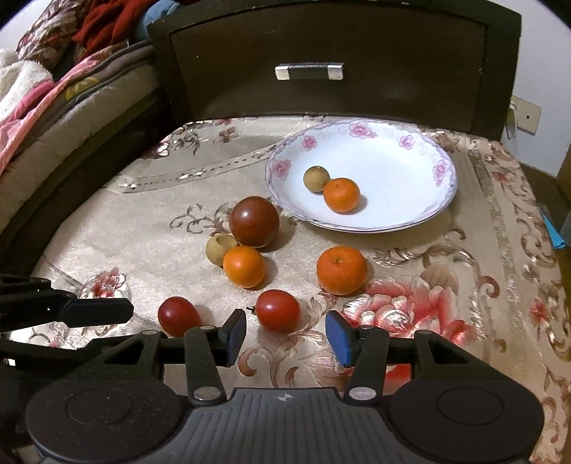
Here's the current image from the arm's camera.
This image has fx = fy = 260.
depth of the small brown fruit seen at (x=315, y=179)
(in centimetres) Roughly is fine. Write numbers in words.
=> twenty-three centimetres
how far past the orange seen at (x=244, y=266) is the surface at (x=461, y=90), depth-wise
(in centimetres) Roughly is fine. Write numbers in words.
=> four centimetres
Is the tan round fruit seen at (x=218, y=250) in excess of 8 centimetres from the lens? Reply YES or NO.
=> YES
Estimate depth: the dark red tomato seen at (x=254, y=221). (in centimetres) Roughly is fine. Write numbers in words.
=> twenty centimetres
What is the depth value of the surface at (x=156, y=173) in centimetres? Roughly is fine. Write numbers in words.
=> thirty-three centimetres
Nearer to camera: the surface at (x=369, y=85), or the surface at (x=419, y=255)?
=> the surface at (x=419, y=255)
